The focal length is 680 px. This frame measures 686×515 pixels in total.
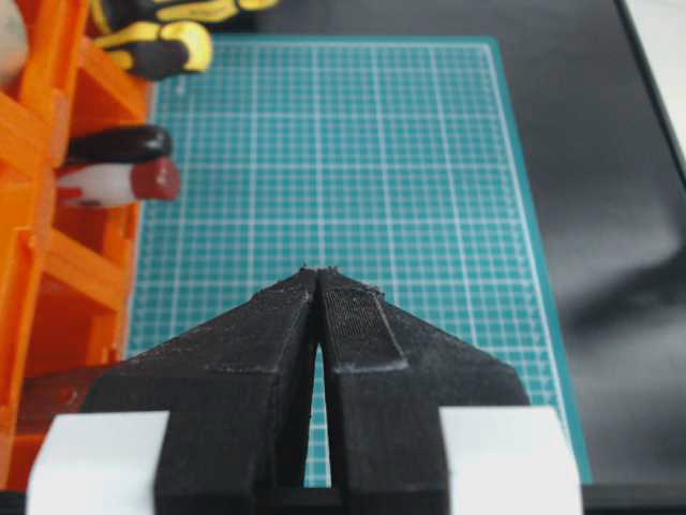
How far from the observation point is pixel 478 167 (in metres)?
0.51

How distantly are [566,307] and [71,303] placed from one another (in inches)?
12.73

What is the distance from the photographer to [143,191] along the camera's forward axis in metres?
0.29

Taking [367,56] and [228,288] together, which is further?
[367,56]

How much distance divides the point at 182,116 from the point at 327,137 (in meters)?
0.11

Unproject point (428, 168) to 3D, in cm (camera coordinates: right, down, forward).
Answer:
(7.3, -6.3, 51.1)

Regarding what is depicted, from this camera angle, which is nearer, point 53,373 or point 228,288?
point 53,373

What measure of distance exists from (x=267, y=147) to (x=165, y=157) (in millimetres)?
223

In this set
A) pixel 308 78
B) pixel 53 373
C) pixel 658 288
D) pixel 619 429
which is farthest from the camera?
pixel 308 78

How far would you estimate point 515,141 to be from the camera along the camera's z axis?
52.8 cm

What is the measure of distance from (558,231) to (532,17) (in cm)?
22.2

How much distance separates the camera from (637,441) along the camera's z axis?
41.6 cm

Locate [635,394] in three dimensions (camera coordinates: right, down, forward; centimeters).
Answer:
(19.3, 8.9, 43.1)

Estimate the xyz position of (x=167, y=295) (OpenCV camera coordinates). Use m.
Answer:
(-0.108, 0.028, 0.451)

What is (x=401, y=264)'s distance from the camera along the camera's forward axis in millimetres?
469

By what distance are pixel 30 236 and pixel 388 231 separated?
0.32 meters

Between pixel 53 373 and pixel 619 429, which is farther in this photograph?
pixel 619 429

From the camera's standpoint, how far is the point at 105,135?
1.000 ft

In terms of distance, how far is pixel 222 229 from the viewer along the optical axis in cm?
47.8

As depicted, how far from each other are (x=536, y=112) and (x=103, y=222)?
372 millimetres

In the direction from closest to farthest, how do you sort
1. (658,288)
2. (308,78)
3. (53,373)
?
(53,373) < (658,288) < (308,78)

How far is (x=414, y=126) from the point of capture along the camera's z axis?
53.1cm

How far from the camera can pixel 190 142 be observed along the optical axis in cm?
51.4
